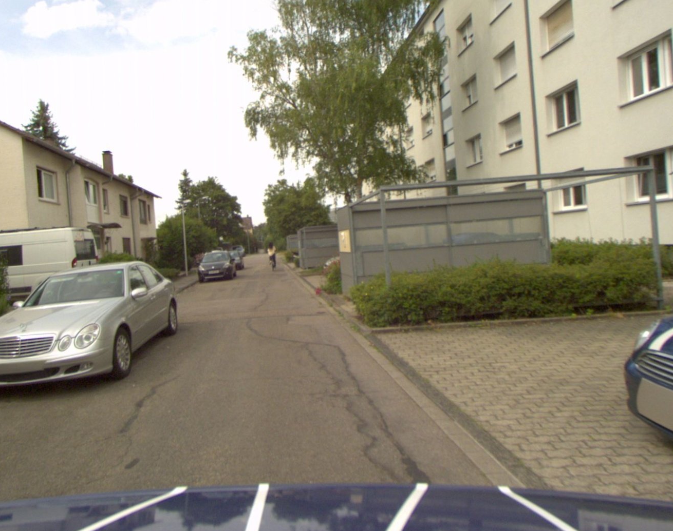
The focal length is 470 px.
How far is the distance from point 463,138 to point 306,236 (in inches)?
377

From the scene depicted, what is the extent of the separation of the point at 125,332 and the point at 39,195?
17680 mm

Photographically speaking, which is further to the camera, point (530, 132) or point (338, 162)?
point (338, 162)

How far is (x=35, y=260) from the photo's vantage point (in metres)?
13.8

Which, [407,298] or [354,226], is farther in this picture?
[354,226]

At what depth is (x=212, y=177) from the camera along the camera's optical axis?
62.0m

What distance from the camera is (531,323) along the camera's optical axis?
841 cm

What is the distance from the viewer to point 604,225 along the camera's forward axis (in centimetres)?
1550

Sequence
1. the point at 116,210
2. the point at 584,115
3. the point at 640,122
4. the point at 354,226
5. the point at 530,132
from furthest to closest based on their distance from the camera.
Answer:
the point at 116,210 > the point at 530,132 > the point at 584,115 > the point at 640,122 > the point at 354,226

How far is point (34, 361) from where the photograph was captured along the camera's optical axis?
4.66 metres

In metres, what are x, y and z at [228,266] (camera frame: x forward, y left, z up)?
(22.34, 5.39, -0.06)

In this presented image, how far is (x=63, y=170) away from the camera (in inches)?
772

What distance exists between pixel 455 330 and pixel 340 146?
49.2 feet

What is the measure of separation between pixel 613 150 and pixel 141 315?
14.1 metres

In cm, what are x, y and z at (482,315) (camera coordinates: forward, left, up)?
(796, -223, -79)

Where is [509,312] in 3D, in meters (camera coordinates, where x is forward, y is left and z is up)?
(7.94, -2.64, -0.74)

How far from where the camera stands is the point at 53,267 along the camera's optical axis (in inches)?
548

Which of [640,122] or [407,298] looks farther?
[640,122]

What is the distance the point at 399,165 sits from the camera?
71.5 feet

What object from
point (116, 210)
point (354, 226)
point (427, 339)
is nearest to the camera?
point (427, 339)

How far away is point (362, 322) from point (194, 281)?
17.3 metres

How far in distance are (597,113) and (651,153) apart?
2392 mm

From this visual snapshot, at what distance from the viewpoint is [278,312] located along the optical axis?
1128cm
